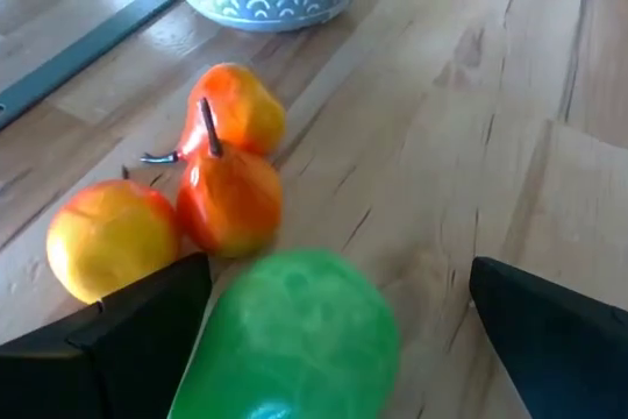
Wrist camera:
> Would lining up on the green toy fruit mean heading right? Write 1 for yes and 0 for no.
0
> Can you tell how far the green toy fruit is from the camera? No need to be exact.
8 cm
